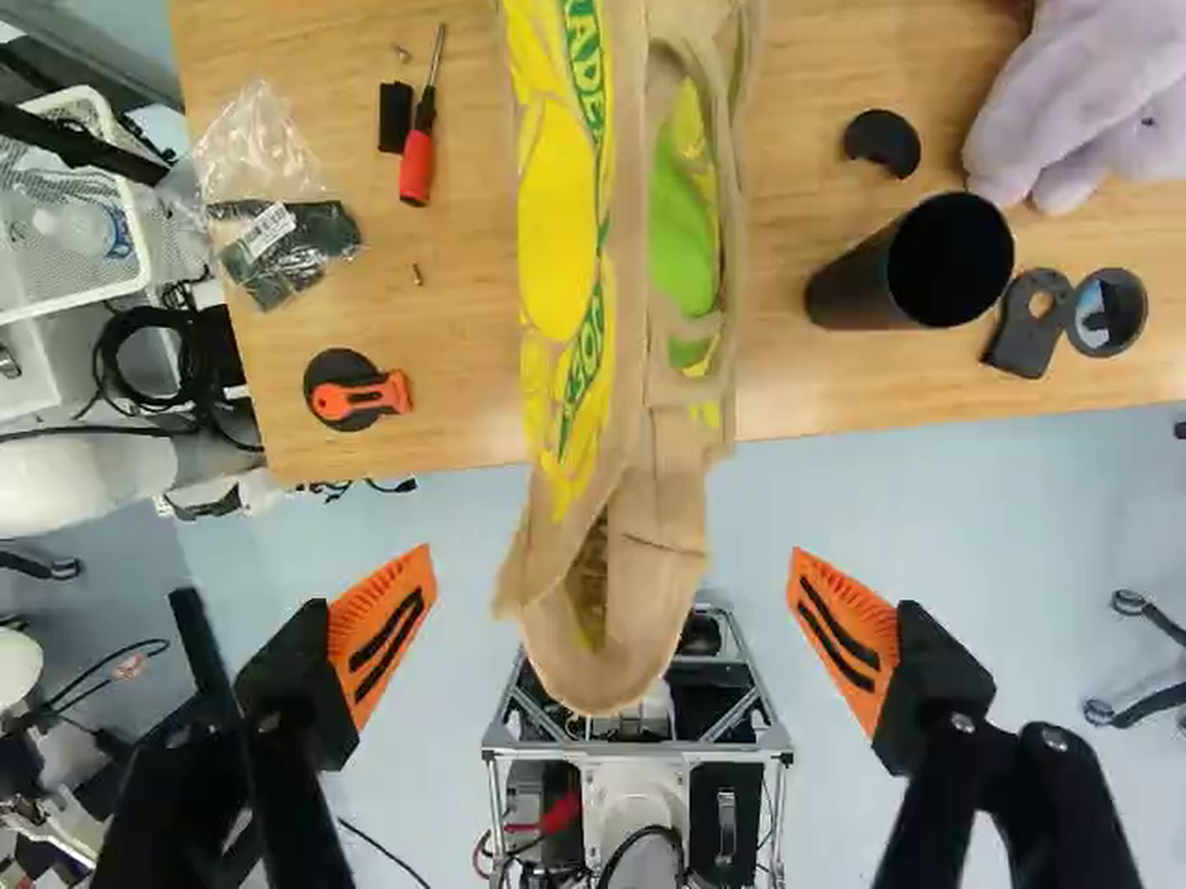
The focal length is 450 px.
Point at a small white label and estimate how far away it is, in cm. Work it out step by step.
Location: (273, 223)
Opposite edges: (244, 247), (288, 212)
Size in pixels = √((288 − 244)² + (247 − 212)²) = 56 px
Real size ≈ 5.8 cm
Depth = focal length × real size / size in pixels = 450 × 5.8 / 56 = 46.6 cm
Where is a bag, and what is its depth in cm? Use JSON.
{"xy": [612, 584], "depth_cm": 26.8}
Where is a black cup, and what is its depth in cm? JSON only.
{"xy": [936, 267], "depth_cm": 34.6}
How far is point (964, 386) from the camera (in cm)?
46.2
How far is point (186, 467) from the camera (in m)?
0.648
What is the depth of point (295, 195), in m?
0.440
